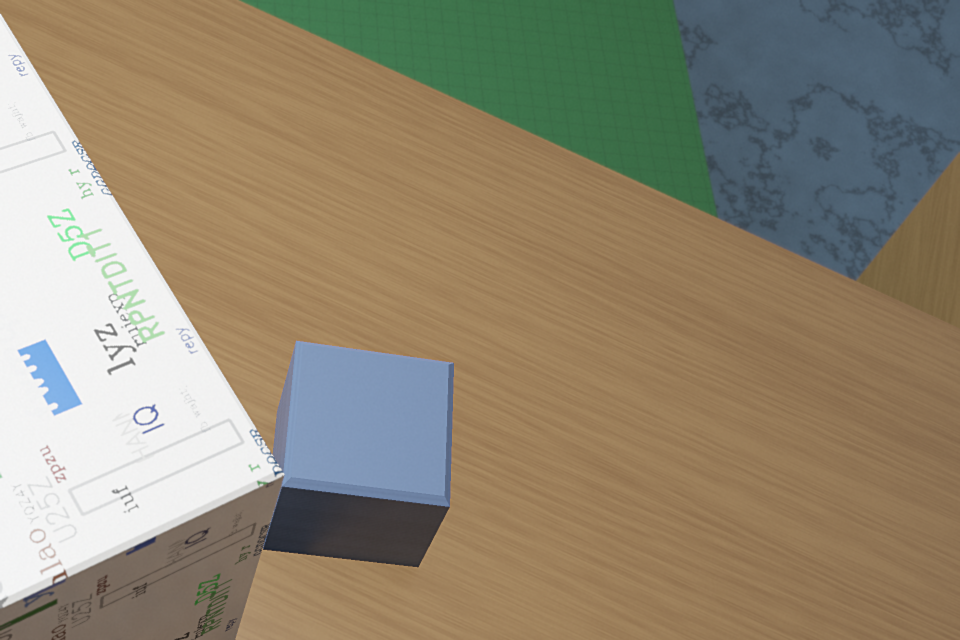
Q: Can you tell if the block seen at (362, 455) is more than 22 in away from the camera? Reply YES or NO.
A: NO
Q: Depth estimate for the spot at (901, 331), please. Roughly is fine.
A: about 14 in
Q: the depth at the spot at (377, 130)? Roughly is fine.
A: about 14 in
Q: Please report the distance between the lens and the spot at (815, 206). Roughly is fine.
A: about 83 in
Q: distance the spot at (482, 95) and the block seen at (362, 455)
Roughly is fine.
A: about 38 in
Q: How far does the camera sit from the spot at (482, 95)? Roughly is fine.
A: about 48 in
